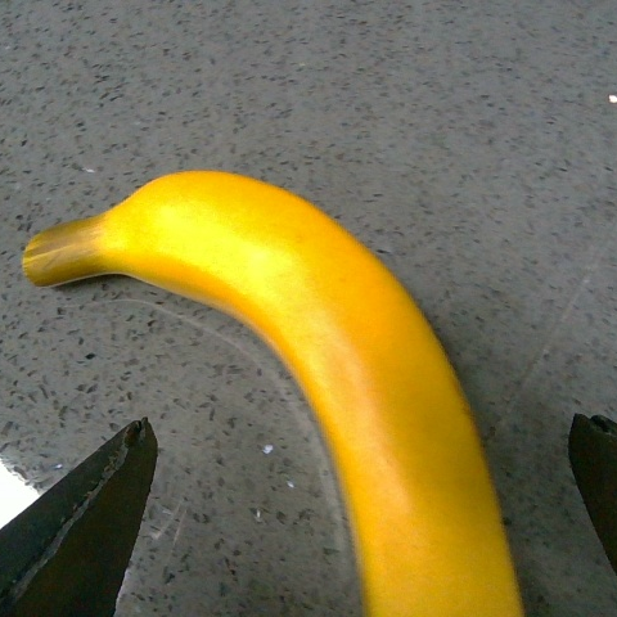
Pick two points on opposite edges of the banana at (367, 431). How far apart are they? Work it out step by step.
Real size ≈ 13.3 cm
Edge pixels: (131, 197), (514, 577)
Size in the image = √((514 - 131)² + (577 - 197)²) = 540 px
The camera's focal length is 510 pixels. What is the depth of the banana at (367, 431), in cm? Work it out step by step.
Depth = focal length · real size / size in the image = 510 · 13.3 / 540 = 12.6 cm
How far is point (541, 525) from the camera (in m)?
0.144
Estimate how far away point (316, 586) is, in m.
0.135
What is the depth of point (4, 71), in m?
0.188
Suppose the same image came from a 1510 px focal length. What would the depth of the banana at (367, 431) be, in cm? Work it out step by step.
Depth = focal length · real size / size in the image = 1510 · 13.3 / 540 = 37.2 cm
